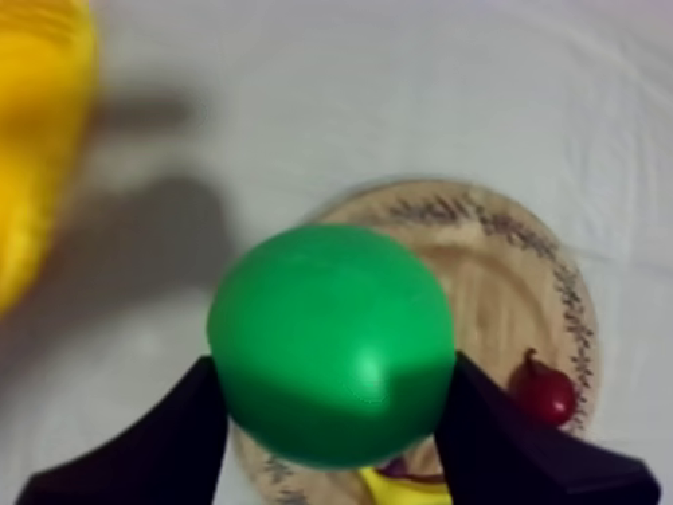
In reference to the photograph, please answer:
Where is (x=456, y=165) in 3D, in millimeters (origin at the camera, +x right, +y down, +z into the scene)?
(99, -71, 417)

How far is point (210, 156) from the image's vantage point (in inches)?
14.73

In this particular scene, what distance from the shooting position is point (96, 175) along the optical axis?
354 mm

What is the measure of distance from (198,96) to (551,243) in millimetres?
314

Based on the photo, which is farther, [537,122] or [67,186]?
[537,122]

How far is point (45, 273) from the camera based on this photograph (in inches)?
13.50

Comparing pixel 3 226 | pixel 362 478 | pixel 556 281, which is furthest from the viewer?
pixel 556 281

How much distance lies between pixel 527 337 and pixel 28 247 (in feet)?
1.260

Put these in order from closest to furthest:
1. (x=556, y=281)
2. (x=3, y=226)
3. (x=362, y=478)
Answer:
1. (x=3, y=226)
2. (x=362, y=478)
3. (x=556, y=281)

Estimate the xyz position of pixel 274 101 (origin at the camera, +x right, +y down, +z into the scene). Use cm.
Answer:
(-4.7, -11.6, 38.6)

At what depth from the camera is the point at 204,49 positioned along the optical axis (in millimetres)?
373

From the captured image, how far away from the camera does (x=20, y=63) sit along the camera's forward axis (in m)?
0.328

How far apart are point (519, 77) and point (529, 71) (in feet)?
0.050

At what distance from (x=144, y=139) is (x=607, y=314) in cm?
44.3

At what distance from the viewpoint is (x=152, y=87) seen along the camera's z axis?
364 millimetres

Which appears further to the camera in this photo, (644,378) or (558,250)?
(644,378)

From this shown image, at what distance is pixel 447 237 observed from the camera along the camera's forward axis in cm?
40.4

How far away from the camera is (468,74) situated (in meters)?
0.422

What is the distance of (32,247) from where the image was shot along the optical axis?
0.244m

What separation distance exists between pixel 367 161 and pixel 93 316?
0.239m

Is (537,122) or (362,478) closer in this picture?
(362,478)

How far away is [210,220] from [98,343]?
12.5 cm

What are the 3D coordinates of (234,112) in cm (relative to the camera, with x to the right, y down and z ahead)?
(-7.7, -10.6, 37.8)
